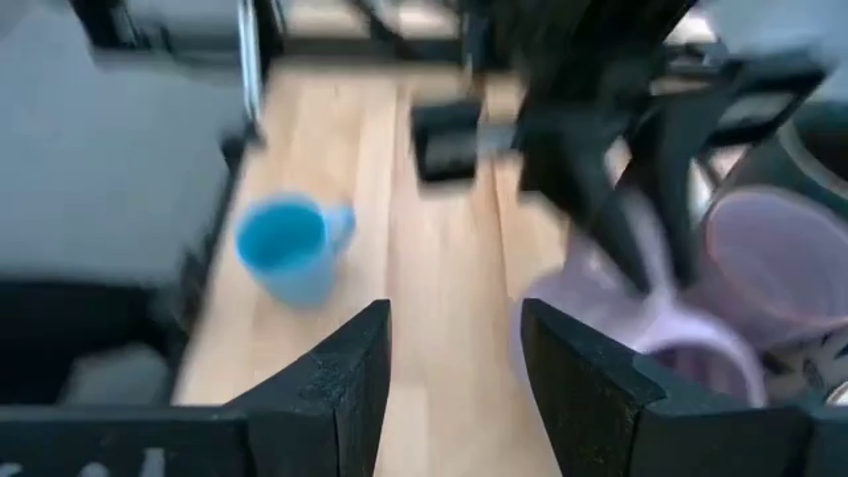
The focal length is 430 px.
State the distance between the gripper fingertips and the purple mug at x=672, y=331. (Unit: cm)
12 cm
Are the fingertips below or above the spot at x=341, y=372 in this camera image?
above
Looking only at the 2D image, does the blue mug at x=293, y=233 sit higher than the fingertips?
yes
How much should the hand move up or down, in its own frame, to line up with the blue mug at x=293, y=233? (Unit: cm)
down: 10 cm
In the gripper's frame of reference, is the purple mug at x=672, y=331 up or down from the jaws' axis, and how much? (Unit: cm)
down: 4 cm
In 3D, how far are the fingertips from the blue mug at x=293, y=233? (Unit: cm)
38 cm
